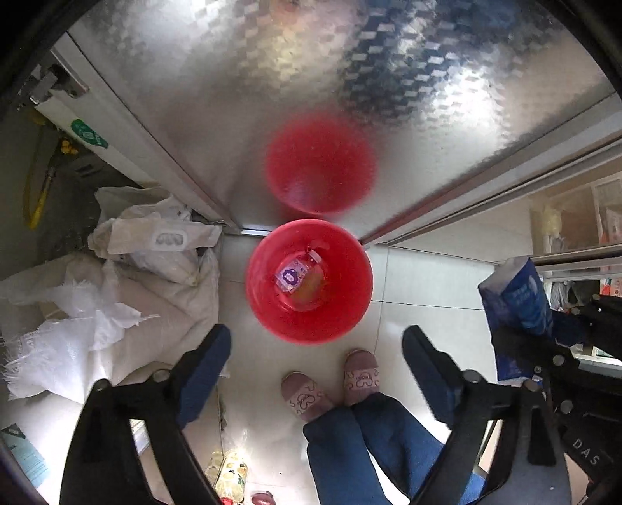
The camera is separated from the spot at pixel 349,276 by fifty centimetres.
The camera is separated from the spot at pixel 495,117 by ten centimetres.
The camera is separated from the spot at pixel 267,147 by nineteen centimetres.
The camera is separated from the spot at pixel 389,220 by thirty-nine centimetres.
